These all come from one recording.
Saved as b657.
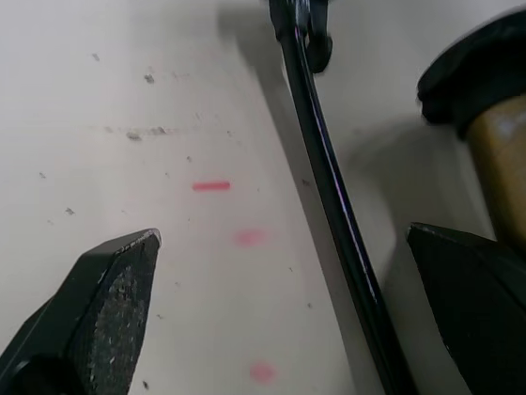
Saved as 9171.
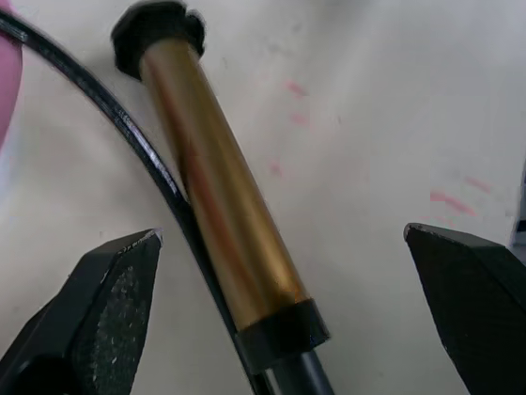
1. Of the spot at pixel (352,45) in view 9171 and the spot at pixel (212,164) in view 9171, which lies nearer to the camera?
The spot at pixel (212,164) in view 9171.
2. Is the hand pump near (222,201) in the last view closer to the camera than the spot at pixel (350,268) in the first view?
No.
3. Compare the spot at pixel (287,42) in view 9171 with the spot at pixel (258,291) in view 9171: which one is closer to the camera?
The spot at pixel (258,291) in view 9171.
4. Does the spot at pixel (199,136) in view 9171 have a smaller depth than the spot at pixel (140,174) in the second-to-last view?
No.
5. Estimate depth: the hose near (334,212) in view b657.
0.099 m.
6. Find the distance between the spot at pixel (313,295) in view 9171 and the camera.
0.143 m.
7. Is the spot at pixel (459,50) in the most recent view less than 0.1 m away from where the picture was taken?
No.
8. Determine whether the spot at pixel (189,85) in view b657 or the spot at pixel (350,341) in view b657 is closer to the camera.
The spot at pixel (350,341) in view b657.
